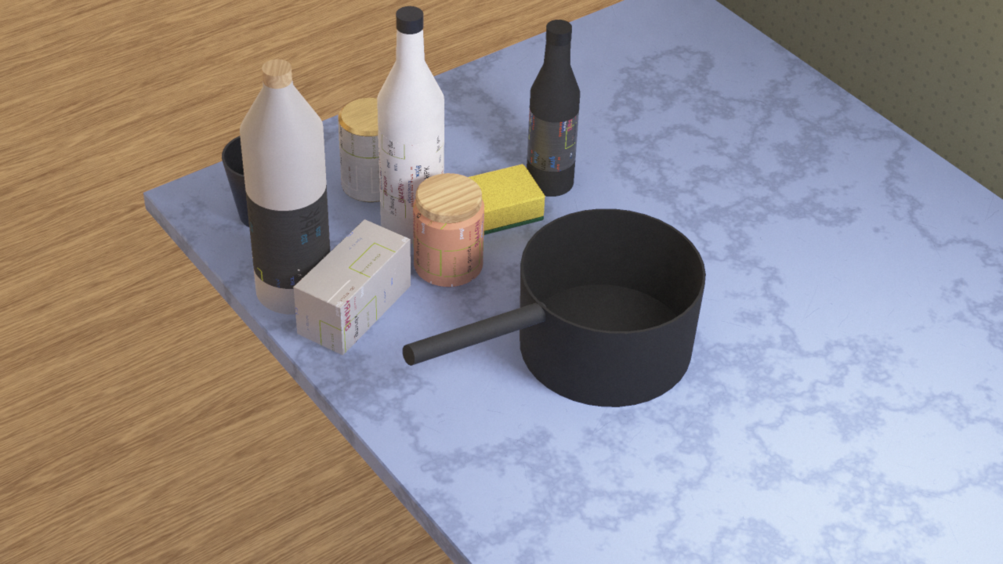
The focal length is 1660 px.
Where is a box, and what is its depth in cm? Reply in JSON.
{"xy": [353, 287], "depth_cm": 181.3}
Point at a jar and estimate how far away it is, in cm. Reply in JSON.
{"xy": [448, 229], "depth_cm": 185.7}
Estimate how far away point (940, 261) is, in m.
1.981
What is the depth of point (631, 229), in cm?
186.9
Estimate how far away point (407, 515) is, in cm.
277.3
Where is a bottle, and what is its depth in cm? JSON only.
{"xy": [284, 187], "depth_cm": 175.7}
